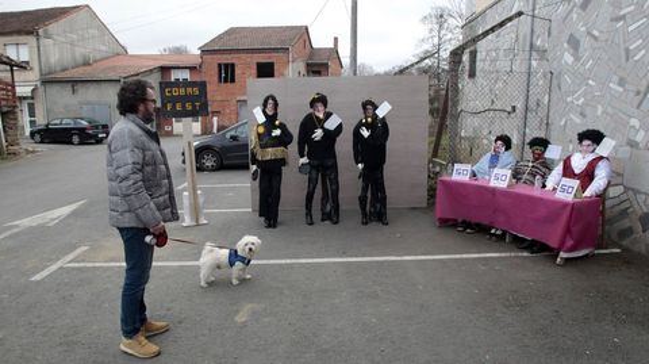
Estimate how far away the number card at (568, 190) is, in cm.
551.2
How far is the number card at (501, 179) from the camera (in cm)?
641.6
